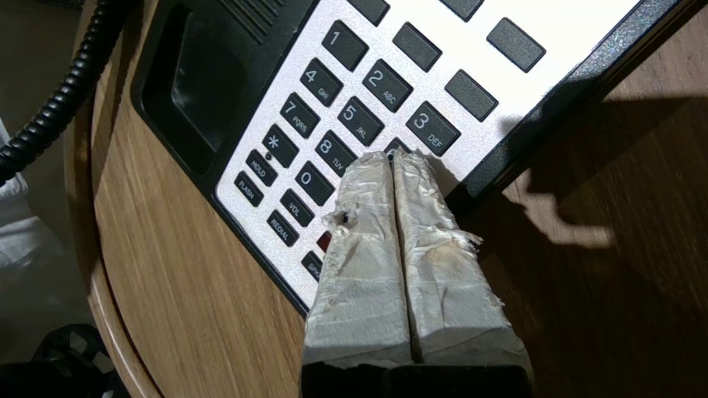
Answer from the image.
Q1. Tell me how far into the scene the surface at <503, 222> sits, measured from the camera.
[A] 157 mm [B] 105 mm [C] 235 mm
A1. A

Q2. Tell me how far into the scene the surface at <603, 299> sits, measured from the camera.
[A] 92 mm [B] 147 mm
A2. B

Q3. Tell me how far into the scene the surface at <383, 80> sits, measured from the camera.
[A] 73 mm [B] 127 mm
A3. B

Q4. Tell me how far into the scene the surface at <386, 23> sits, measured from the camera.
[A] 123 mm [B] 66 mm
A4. A

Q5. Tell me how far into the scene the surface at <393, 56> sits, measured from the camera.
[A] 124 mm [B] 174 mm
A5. A

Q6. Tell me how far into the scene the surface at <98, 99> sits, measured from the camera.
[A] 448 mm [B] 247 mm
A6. B

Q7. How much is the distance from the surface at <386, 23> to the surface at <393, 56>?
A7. 10 mm

